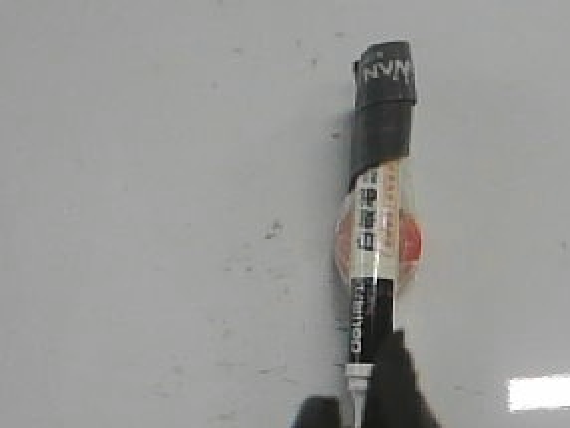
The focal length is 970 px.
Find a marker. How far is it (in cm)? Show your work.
Pixel: (381, 72)
Edge pixels: (349, 240), (409, 241)
Span in pixels = √((409 - 349)² + (241 - 240)²) = 60 px
True span ≈ 2.1 cm
Depth = focal length × true span / span in pixels = 970 × 2.1 / 60 = 34.0 cm
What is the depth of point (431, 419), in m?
0.112
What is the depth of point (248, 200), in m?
0.351
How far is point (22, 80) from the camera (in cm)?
36.7
